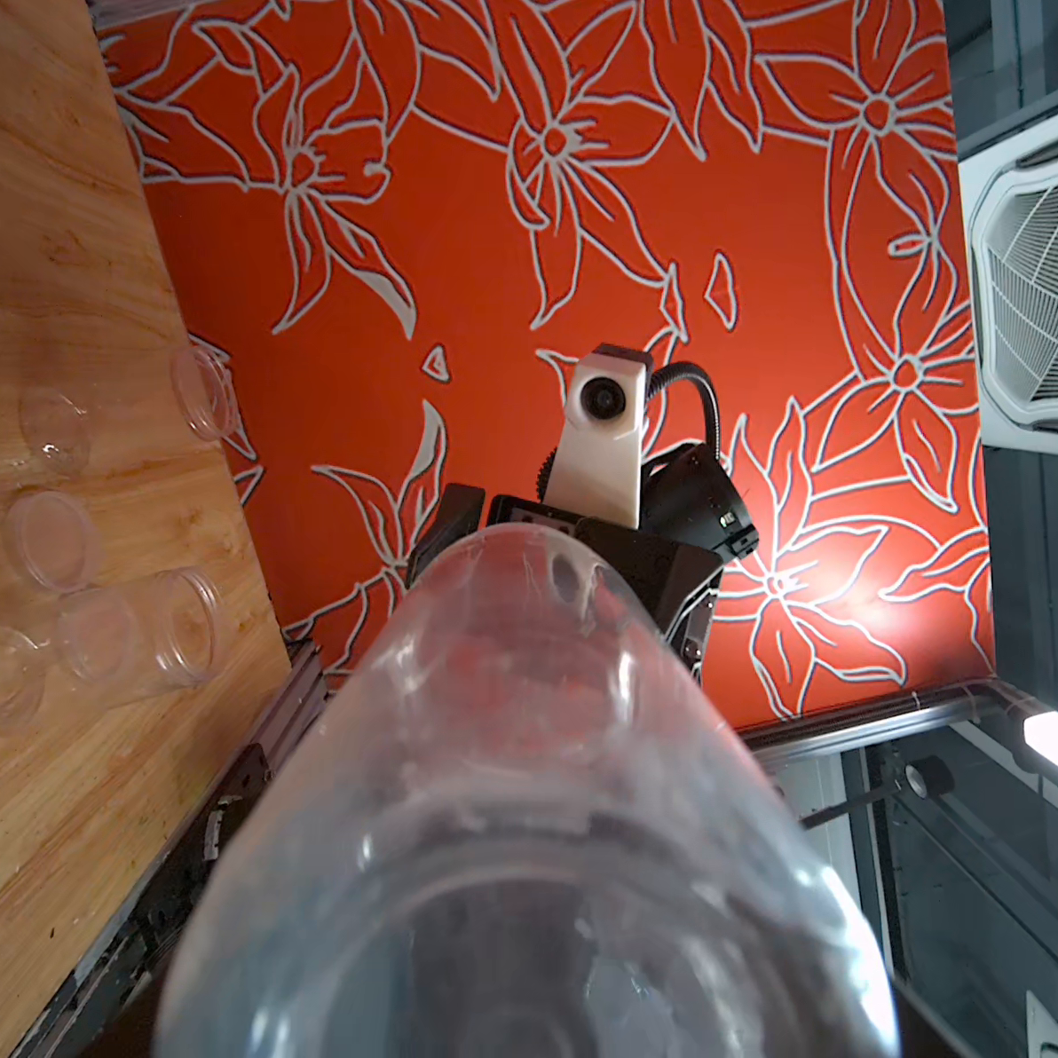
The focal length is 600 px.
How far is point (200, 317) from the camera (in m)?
0.732
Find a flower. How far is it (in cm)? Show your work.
Position in the image: (801, 572)
Opposite edges: (783, 413), (814, 674)
Apparent size = sqrt((814 - 783)^2 + (674 - 413)^2) = 263 px
Real size: about 34.3 cm
Depth = focal length * real size / apparent size = 600 * 34.3 / 263 = 78.3 cm
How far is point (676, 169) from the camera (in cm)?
70.8
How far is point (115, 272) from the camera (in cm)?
54.2
